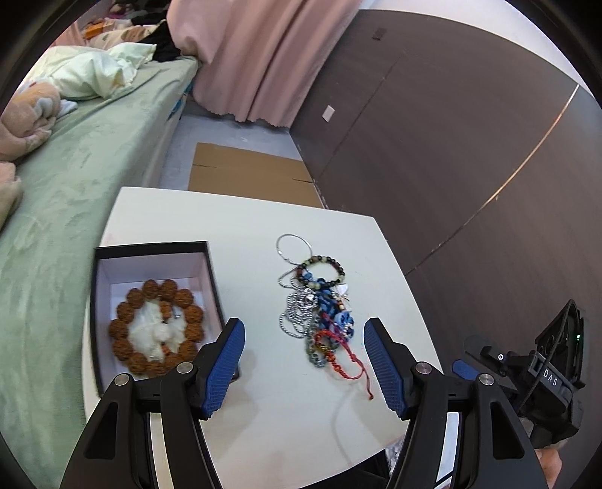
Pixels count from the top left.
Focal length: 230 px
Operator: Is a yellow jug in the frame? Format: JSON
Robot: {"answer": false}
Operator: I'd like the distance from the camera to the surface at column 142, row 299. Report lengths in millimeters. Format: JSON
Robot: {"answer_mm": 165}
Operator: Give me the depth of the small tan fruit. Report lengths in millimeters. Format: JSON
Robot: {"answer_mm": null}
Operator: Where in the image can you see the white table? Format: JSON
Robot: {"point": [309, 406]}
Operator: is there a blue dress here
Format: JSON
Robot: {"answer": false}
